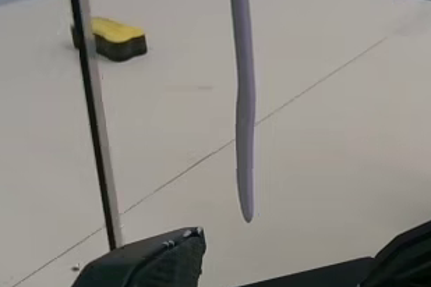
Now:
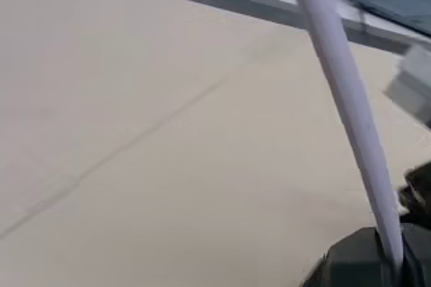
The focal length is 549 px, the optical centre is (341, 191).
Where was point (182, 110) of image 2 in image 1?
[321, 83]
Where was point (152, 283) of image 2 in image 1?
[282, 237]
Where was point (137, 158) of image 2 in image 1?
[276, 126]
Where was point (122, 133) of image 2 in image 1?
[264, 104]
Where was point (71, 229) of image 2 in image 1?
[214, 187]
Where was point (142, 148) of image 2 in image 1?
[282, 117]
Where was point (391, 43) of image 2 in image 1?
out of view
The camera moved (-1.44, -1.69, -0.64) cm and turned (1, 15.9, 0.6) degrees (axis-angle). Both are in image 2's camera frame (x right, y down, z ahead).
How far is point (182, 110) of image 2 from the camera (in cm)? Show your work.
In image 1: (321, 83)
Lens distortion: small
Without the rotation = (321, 83) rotated by (-1, -15.9, -0.6) degrees = (162, 89)
Disparity in y = 89 − 110 = -21 px
Pixels from centre = 89 − 191 = -102 px
Depth = (focal length × move down − pixels from centre × move ahead) ÷ disparity = (549 × (-1.69) − (-102) × (-0.64)) ÷ (-21) = (-927.81 − 65.28) ÷ (-21) = -993.09 ÷ (-21) = 47.3 cm
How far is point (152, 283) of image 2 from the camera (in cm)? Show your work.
In image 1: (282, 237)
Lens distortion: small
Without the rotation = (282, 237) rotated by (-1, -15.9, -0.6) degrees = (119, 252)
Disparity in x = 119 − 152 = -33 px
Pixels from centre = 119 − 341 = -222 px
Depth = (focal length × move right − pixels from centre × move ahead) ÷ disparity = (549 × (-1.44) − (-222) × (-0.64)) ÷ (-33) = (-790.56 − 142.08) ÷ (-33) = -932.64 ÷ (-33) = 28.3 cm
